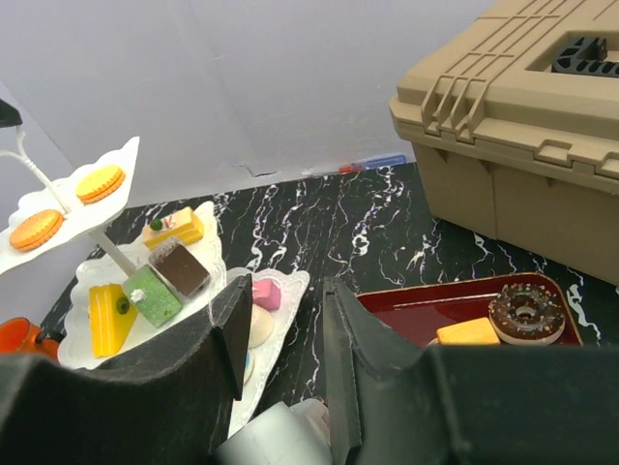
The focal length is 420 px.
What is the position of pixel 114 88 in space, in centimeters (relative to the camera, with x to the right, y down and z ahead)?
(-35.2, -25.9, 75.2)

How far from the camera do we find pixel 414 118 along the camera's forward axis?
0.448 m

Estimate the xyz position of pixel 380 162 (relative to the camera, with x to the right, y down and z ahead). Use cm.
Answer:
(12.4, -12.2, 73.5)

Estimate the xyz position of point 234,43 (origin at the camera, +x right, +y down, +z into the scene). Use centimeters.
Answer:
(-11.9, -29.8, 66.2)

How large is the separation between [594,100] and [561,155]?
4.6 cm

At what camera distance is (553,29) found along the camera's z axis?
1.377 ft

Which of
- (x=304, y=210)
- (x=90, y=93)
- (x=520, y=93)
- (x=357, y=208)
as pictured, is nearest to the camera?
(x=520, y=93)

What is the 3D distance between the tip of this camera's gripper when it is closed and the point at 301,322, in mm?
394

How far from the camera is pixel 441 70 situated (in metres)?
0.435

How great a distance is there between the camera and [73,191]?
405 mm

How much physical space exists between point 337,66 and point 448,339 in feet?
1.444

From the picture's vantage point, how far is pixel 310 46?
2.104 ft

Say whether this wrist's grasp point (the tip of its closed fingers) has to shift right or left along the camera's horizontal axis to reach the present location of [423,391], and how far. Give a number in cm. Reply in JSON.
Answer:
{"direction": "right", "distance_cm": 1.7}

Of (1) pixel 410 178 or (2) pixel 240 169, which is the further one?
(2) pixel 240 169

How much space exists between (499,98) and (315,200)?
1.251 feet

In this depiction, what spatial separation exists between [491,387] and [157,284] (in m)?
0.417

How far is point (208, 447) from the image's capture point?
0.182 feet

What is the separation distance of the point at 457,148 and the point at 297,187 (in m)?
0.379

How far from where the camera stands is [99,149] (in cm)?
85.0

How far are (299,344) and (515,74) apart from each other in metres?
0.367

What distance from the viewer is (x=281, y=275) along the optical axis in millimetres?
602

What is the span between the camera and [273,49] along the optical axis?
2.157ft

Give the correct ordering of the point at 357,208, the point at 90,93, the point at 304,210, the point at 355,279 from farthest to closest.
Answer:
the point at 90,93 → the point at 304,210 → the point at 357,208 → the point at 355,279

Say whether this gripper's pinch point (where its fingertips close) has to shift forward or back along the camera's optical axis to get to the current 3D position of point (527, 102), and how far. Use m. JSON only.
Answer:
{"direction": "forward", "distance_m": 0.212}

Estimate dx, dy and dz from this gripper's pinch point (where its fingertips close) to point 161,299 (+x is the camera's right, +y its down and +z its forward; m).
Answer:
(-0.138, 0.047, 0.264)

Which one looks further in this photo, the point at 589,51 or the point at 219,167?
the point at 219,167
